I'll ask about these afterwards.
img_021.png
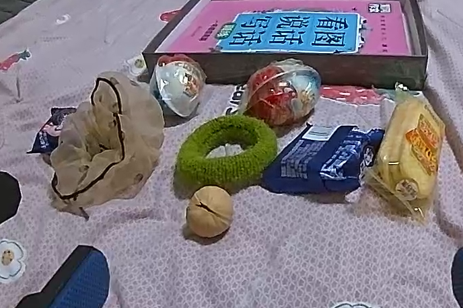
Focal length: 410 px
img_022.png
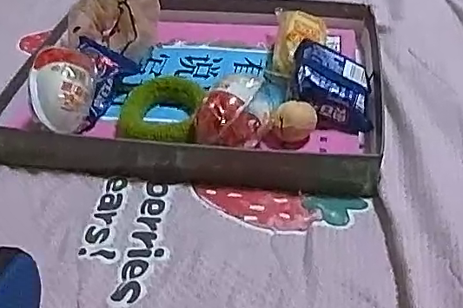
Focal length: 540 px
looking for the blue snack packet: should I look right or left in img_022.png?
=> right
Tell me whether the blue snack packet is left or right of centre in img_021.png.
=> right
